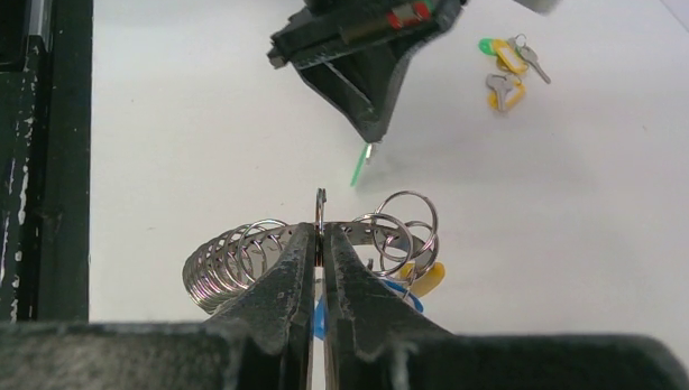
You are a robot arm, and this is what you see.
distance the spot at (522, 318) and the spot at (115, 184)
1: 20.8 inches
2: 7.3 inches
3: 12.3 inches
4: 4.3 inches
3
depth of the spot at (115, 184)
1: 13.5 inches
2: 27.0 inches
1
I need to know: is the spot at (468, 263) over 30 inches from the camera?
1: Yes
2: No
2
